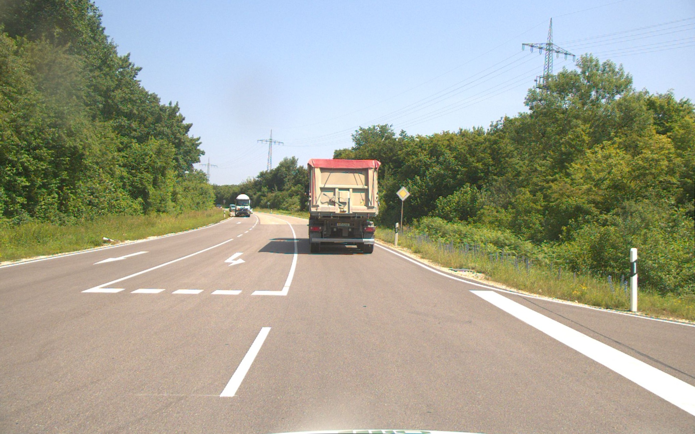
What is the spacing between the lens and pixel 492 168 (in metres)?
45.9

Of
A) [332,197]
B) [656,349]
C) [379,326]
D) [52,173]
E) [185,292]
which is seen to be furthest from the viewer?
[52,173]

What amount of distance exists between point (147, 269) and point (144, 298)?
5.09 metres

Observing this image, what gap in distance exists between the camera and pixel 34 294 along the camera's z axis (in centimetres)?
1059

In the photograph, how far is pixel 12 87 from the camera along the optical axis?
25.6 metres

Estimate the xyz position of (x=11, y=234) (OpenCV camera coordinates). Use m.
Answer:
(-13.36, 0.79, 22.86)

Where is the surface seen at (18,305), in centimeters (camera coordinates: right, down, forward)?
(-547, 143, 956)

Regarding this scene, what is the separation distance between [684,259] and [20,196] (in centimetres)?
2570

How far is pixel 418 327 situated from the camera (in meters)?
8.25

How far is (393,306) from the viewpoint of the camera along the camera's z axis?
1004 centimetres

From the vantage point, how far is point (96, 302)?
10048 mm

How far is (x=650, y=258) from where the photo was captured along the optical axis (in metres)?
14.7

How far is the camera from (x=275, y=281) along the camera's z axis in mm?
13284

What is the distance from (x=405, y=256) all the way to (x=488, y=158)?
27.0 metres

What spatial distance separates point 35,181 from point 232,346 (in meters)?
23.4

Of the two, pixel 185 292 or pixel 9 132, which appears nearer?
pixel 185 292

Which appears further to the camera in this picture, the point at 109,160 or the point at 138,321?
the point at 109,160

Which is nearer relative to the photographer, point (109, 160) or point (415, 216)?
point (109, 160)

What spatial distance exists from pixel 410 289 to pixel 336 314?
356 centimetres

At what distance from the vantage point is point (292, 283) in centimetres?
1302

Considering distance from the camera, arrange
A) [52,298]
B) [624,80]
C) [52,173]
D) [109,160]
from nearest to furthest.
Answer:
[52,298] → [52,173] → [624,80] → [109,160]

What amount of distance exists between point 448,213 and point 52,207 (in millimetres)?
23950

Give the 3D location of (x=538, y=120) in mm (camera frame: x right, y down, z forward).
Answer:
(12381, -5908, 39100)
